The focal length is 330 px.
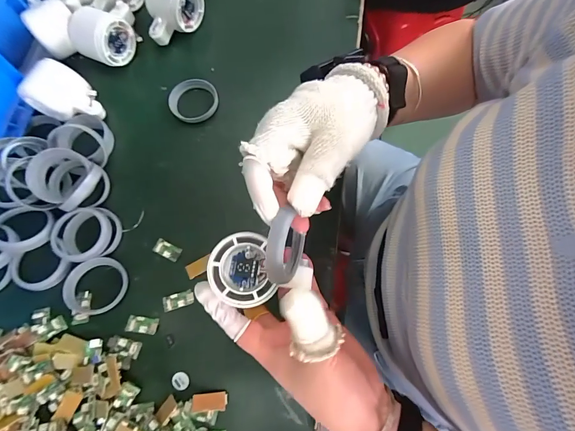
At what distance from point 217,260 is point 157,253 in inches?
5.80

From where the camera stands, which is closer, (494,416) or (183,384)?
(494,416)

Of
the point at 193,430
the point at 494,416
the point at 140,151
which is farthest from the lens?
the point at 140,151

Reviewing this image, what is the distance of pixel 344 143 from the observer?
0.754ft

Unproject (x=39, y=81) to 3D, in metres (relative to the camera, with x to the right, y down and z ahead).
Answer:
(-0.283, -0.153, 0.384)

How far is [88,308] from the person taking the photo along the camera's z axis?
1.142 ft

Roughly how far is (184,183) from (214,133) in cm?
7.7

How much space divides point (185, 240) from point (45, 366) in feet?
0.583

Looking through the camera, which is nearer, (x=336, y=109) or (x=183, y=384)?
(x=336, y=109)

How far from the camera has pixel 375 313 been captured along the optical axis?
0.387 meters

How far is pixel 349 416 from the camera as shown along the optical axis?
224mm

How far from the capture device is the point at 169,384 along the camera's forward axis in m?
0.327

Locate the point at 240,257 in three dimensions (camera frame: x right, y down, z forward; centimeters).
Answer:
(-3.7, 3.3, 25.7)

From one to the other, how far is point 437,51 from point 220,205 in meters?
0.290

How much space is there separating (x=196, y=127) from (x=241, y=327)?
0.880 ft

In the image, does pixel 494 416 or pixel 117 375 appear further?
pixel 117 375

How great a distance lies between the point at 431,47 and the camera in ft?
1.096

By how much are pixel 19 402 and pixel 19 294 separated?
10.6 centimetres

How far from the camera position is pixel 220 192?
39.8cm

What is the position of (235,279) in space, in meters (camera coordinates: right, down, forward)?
(-0.040, 0.050, 0.253)

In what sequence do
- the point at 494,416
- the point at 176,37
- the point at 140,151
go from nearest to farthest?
1. the point at 494,416
2. the point at 140,151
3. the point at 176,37

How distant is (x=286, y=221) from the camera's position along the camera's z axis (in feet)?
0.736

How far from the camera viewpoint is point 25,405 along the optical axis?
0.327m
